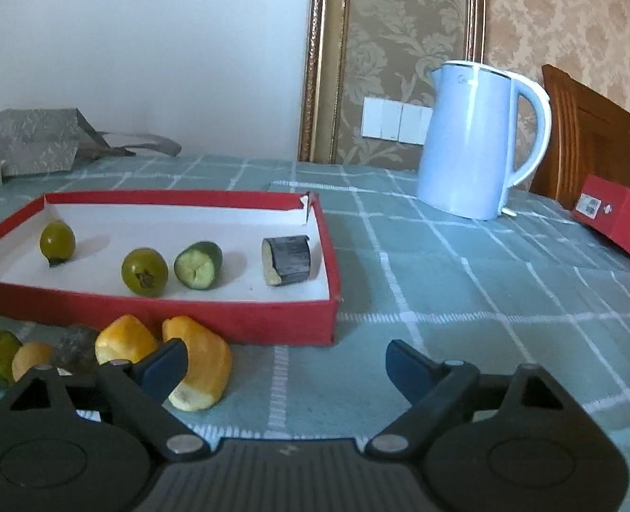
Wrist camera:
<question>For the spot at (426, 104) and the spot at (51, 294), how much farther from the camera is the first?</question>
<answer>About 0.540 meters.</answer>
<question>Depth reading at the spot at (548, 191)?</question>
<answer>0.747 meters from the camera.</answer>
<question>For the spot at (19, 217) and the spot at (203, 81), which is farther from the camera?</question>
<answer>It would be the spot at (203, 81).</answer>
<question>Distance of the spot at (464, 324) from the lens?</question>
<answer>0.246 meters.</answer>
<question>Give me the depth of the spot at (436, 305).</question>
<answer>About 0.267 meters from the camera.</answer>
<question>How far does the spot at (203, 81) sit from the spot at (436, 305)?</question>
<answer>Just about 0.734 meters.</answer>
